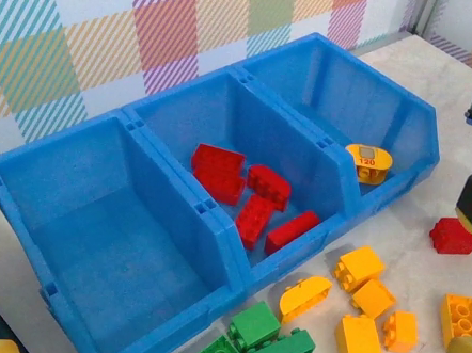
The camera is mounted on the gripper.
Input: Relative to the blue tray seen at (x=140, y=260), is steering to the right a move toward or away from it?
A. away from B. toward
Output: A
Input: Stitching this image onto the right end of a panorama, would the blue tray seen at (x=140, y=260) sit nearer the stitch line than the far edge?
A. yes B. no
Output: A
